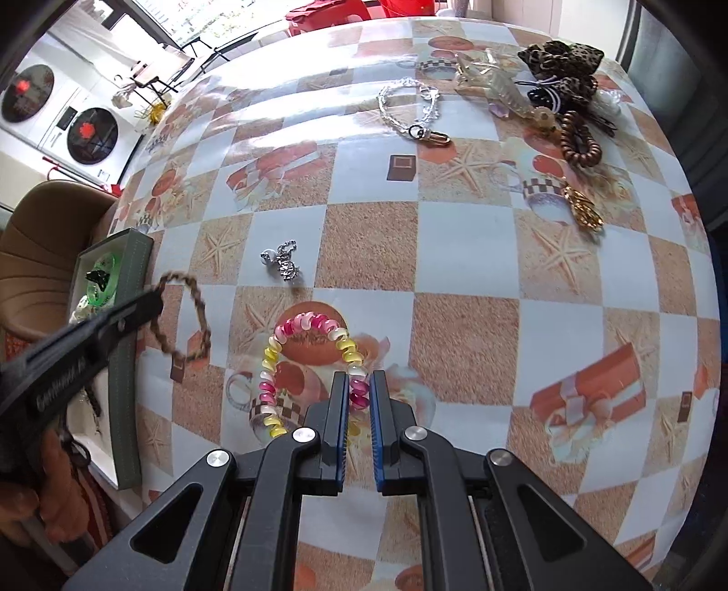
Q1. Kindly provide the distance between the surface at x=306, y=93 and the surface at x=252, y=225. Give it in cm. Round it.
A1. Around 17 cm.

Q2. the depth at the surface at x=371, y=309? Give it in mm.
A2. Its depth is about 173 mm.

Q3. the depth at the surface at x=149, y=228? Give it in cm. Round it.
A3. The depth is 26 cm.

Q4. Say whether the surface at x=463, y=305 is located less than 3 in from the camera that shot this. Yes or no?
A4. no

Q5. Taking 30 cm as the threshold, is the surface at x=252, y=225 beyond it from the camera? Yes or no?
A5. no

